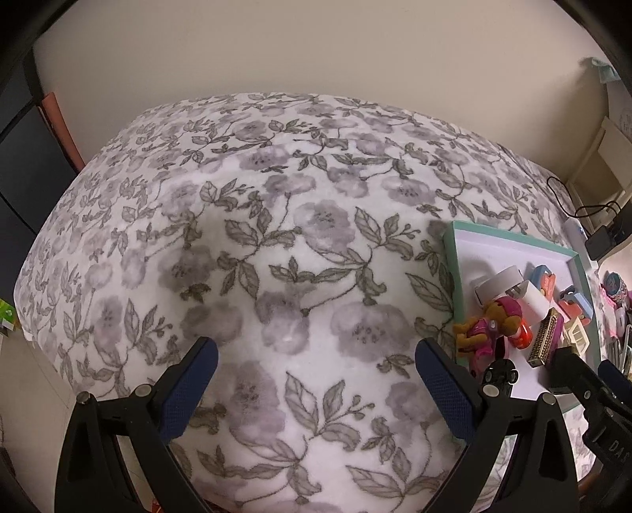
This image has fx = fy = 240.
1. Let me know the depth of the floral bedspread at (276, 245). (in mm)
257
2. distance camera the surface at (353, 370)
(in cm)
19.7
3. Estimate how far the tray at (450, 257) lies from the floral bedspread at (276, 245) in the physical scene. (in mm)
189
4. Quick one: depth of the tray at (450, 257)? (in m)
0.231
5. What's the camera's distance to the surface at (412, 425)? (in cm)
17.0
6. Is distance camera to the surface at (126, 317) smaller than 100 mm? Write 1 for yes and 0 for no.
0
